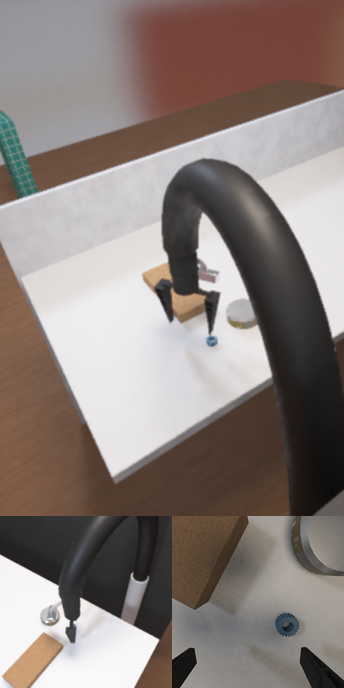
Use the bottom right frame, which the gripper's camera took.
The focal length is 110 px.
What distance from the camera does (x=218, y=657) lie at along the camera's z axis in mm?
164

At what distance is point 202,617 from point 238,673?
104mm

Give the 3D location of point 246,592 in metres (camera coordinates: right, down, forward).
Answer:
(-0.015, -0.012, 0.137)

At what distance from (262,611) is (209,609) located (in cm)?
7.0

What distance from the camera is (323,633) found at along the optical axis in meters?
0.15

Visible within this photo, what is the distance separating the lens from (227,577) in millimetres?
132

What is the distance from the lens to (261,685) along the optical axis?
0.583ft

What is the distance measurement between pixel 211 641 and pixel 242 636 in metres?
0.05

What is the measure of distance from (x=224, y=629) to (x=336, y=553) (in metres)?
0.15

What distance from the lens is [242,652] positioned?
16.1cm

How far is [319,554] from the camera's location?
93mm

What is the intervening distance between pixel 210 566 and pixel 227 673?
0.530ft

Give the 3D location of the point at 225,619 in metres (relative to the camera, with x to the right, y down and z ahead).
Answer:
(-0.043, 0.024, 0.147)

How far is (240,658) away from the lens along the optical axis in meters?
0.16

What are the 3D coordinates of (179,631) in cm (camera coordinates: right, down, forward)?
(-10.9, 4.1, 15.2)

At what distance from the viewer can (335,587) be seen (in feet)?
0.44

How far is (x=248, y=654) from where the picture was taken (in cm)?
16.2
